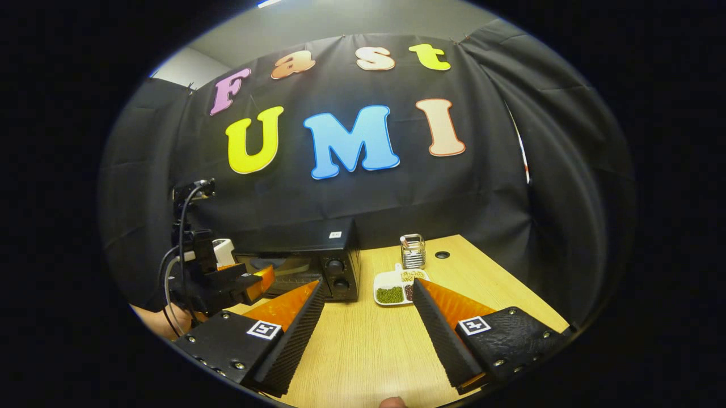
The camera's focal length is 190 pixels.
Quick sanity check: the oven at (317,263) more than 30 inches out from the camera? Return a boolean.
False
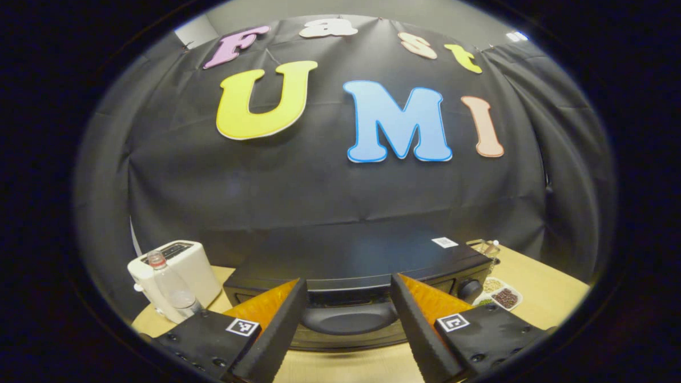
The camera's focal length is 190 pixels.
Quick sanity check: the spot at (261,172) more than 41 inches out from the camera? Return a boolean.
False
